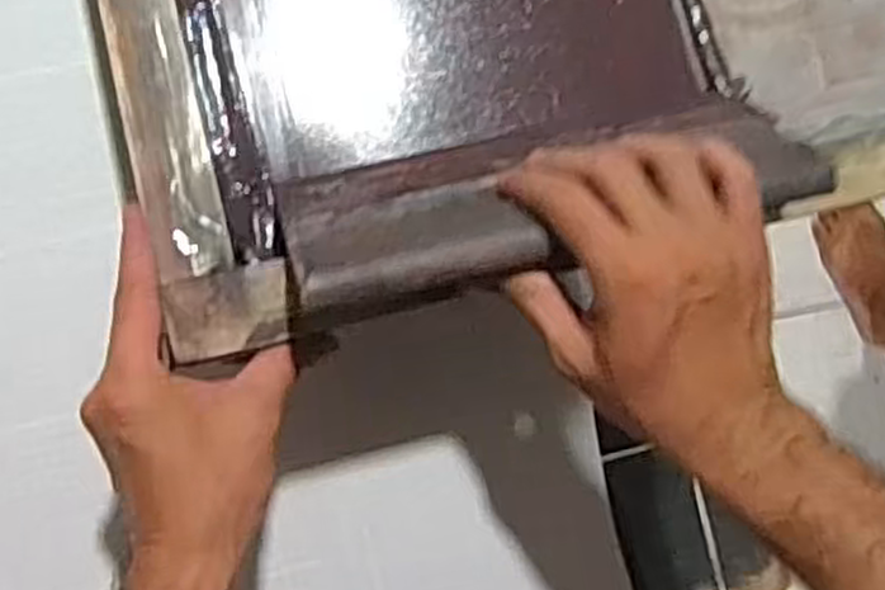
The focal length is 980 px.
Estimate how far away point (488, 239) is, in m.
0.448
